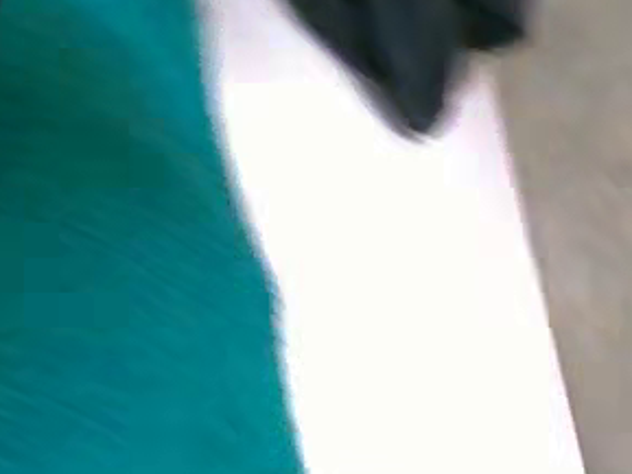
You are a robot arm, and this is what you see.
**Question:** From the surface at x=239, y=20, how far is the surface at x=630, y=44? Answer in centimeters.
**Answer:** 50.4 centimeters.

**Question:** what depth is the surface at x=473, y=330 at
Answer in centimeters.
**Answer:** 52.2 centimeters.

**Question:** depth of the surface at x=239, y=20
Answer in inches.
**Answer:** 14.7 inches.

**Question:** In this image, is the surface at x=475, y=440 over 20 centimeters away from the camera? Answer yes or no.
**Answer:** Yes.

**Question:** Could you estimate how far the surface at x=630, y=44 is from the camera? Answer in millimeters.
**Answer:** 753 millimeters.

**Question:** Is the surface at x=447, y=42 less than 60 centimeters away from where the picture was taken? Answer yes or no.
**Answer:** Yes.

